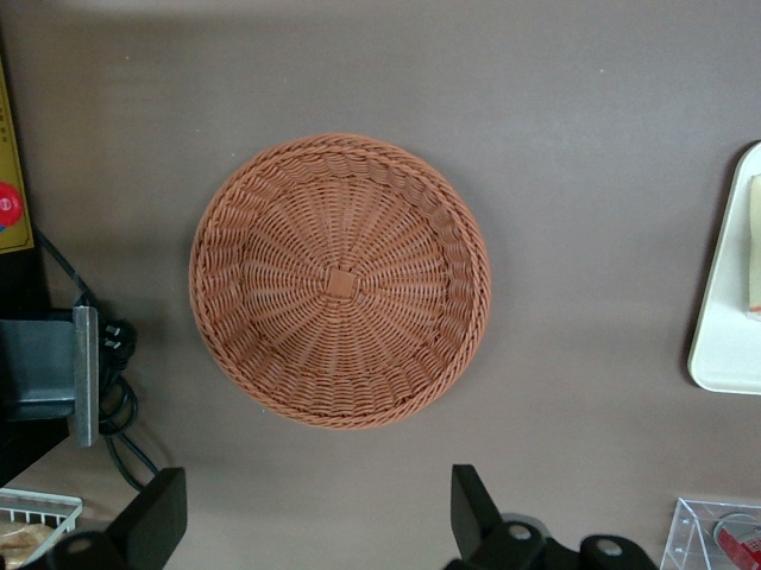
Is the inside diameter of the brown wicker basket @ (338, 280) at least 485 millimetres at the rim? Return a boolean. False
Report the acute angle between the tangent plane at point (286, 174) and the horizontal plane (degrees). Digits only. 53
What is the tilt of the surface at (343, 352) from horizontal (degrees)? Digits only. 5
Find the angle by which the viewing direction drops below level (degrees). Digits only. 76
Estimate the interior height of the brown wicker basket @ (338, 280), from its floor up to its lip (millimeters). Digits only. 44
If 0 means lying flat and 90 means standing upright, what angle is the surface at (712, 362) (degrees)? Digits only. 0
